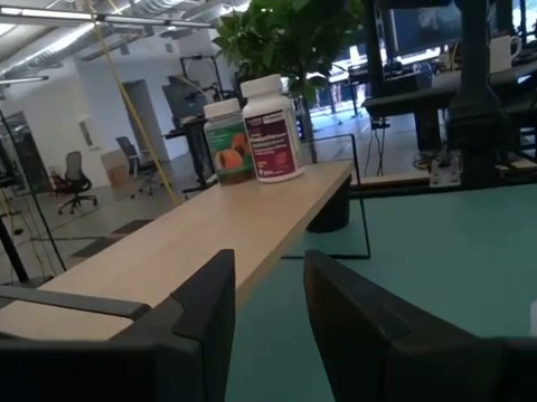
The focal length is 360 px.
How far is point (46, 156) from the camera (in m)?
5.156
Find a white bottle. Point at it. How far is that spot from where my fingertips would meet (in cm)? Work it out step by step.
Where the fingertips would meet: pixel (270, 267), depth ≈ 11.0 cm
White bottle: pixel (270, 112), depth ≈ 43.5 cm
Ahead = object depth - fingertip depth = 43.5 - 11.0 = 32.5 cm
Right of the fingertips ≈ 3.0 cm
Down from the fingertips ≈ -13.0 cm
Total distance = sqrt(ahead^2 + right^2 + down^2) = sqrt(32.5^2 + 3.0^2 + (-13.0)^2) = 35.1 cm
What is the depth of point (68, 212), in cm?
508.9
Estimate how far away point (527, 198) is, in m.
0.555
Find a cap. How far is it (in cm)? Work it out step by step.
Position in the image: (264, 85)
Edges: (242, 89), (281, 82)
Apparent size = sqrt((281 - 242)^2 + (89 - 82)^2) = 40 px
Actual size ≈ 4.8 cm
Depth = focal length * actual size / apparent size = 360 * 4.8 / 40 = 43.2 cm
